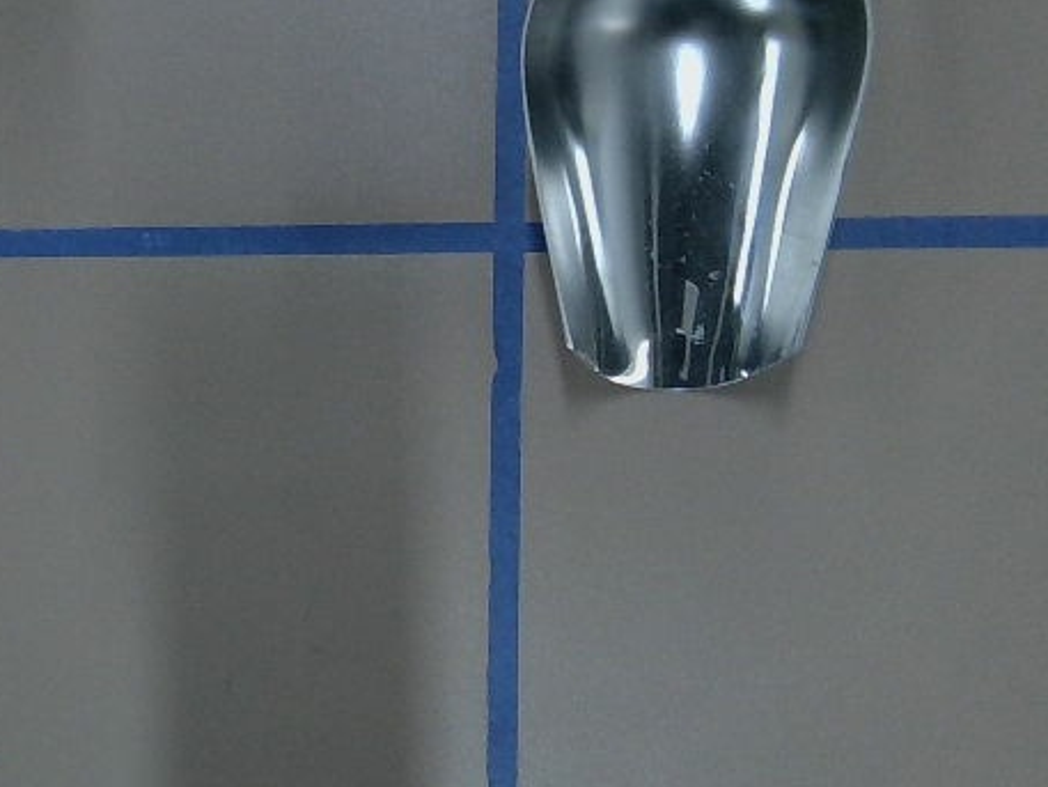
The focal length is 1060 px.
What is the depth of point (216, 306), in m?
0.361
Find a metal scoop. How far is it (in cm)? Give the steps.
Location: (695, 28)
Edges: (528, 120), (854, 120)
Apparent span = 854 - 528 = 326 px
True span ≈ 9.1 cm
Distance from the camera = focal length × true span / apparent span = 1060 × 9.1 / 326 = 29.6 cm
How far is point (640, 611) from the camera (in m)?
0.343
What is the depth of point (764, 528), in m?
0.337
